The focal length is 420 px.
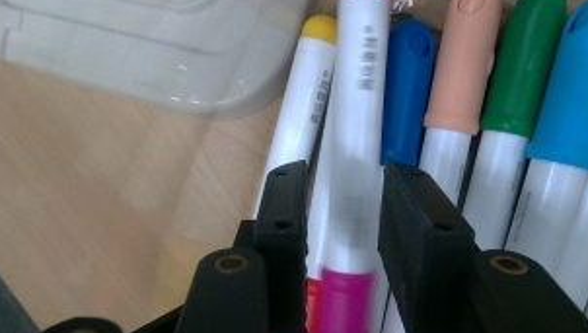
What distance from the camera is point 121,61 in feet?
0.585

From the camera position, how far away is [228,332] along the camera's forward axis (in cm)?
5.2

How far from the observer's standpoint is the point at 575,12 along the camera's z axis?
0.388 feet

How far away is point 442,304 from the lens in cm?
7.3

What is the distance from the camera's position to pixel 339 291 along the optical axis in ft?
0.425

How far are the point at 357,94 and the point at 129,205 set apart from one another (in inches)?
4.45

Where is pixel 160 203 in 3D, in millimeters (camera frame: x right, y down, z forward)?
(-57, 16, 181)

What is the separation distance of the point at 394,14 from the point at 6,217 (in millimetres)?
198

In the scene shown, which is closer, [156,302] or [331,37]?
[331,37]

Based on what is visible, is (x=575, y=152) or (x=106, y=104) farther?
(x=106, y=104)

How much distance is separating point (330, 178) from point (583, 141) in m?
0.071

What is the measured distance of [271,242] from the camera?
72mm

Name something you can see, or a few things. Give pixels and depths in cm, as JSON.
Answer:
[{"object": "magenta-capped marker", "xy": [359, 71], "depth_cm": 13.1}]

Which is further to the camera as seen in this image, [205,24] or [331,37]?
[205,24]

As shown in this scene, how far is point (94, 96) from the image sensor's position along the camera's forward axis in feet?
0.621

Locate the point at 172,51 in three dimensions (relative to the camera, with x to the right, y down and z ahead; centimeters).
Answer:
(-4.9, -4.6, 17.1)

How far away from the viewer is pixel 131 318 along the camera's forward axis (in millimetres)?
186

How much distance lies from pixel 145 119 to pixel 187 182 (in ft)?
0.109
